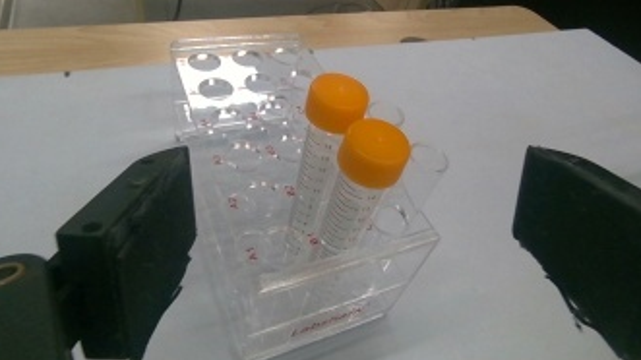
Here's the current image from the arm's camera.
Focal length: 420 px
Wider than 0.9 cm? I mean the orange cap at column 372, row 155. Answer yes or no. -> yes
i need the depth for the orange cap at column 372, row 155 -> 124 mm
